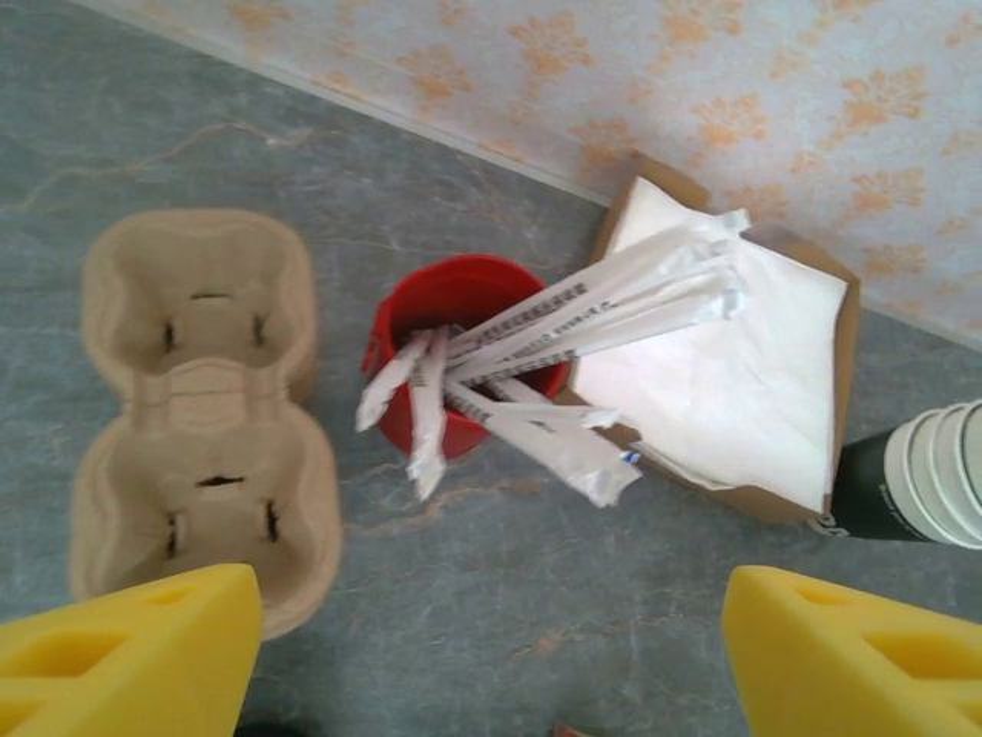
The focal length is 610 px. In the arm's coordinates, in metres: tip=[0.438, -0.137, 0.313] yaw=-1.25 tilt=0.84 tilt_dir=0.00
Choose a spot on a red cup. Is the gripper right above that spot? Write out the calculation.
Red cup: at (445, 300)
Spot straight below the gripper: (335, 582)
Error right in the picture ≈ 0.050 m
Error up in the picture ≈ 0.164 m
Picture right, in the arm's axes = (cos(yaw), sin(yaw)) = (cos(-1.25), sin(-1.25)) = (0.315, -0.949)
Picture up, in the arm's axes = (-sin(yaw), cos(yaw)) = (0.949, 0.315)
Move = error right · picture right + error up · picture up = 0.050 · (0.315, -0.949) + 0.164 · (0.949, 0.315) = (0.171, 0.004) m
New position = tip + move = (0.438, -0.137) + (0.171, 0.004) = (0.609, -0.133) m
Length of the move = √(0.171² + 0.004²) = 0.171 m
Lined up (within 0.02 m)? 0.171 ≥ 0.02, so no
